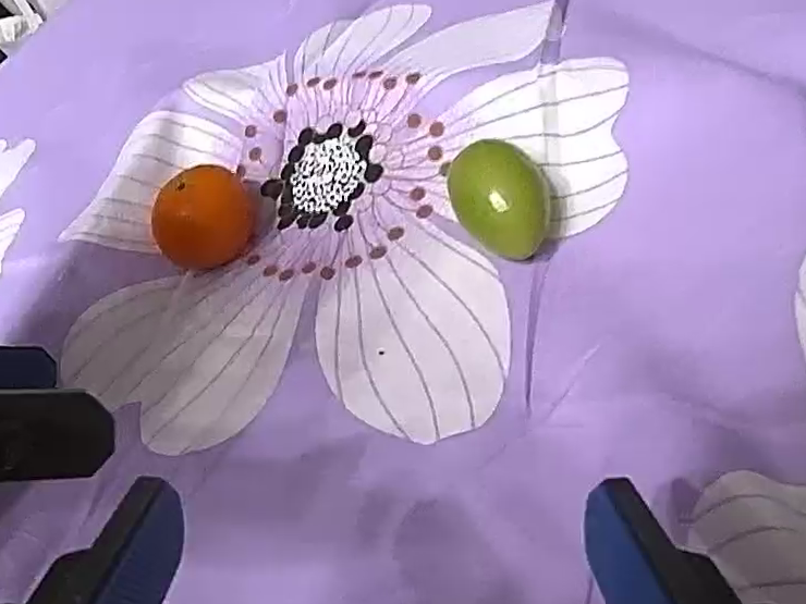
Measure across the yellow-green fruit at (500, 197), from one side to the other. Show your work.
Physical size: about 3.2 cm
Edges: (470, 233), (532, 161)
Size in pixels = sqrt((532 - 470)^2 + (233 - 161)^2) = 95 px
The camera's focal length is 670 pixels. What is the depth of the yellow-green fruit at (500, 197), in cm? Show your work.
Distance from the camera = focal length * physical size / size in pixels = 670 * 3.2 / 95 = 22.6 cm
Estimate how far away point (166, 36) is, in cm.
41.1
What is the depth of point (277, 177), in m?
0.28
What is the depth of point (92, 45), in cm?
45.0
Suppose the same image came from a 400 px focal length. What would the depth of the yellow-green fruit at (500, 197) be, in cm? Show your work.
Distance from the camera = focal length * physical size / size in pixels = 400 * 3.2 / 95 = 13.5 cm
